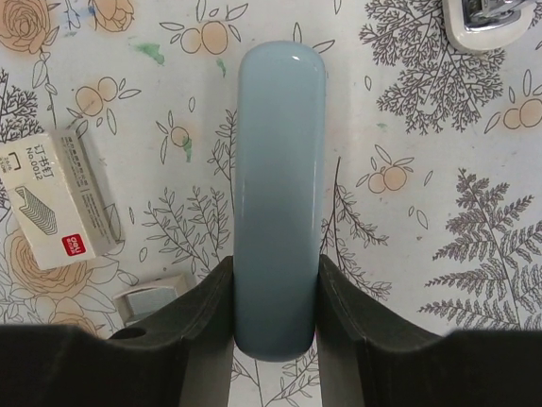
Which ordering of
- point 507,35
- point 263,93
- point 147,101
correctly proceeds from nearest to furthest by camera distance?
point 263,93 → point 507,35 → point 147,101

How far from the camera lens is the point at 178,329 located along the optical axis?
0.07 meters

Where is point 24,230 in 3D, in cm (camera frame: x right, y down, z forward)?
(-10.4, 1.2, 15.7)

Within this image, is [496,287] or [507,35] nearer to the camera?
[507,35]

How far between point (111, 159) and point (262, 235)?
0.293 ft

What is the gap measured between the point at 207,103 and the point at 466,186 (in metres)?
0.12

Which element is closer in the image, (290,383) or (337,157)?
(337,157)

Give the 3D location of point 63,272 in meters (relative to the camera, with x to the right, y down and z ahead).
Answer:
(-0.099, 0.033, 0.177)

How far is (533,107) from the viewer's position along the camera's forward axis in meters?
0.15

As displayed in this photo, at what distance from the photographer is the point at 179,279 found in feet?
0.56

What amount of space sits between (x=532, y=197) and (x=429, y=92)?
6.3 cm

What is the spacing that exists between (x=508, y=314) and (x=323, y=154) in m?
0.12

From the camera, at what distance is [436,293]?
164 mm

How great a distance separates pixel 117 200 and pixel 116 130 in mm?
31

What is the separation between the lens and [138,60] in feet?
0.52

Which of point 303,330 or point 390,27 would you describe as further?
point 390,27

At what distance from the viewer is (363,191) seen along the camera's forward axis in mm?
159

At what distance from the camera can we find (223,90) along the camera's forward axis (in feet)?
0.51

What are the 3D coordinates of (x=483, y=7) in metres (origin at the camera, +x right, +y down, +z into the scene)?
(0.077, -0.071, 0.133)

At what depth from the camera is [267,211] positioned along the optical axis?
0.376 feet

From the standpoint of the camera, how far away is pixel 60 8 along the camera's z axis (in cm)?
15.6

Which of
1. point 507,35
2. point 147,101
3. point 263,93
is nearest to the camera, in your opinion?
point 263,93

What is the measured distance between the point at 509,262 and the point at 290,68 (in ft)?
0.42
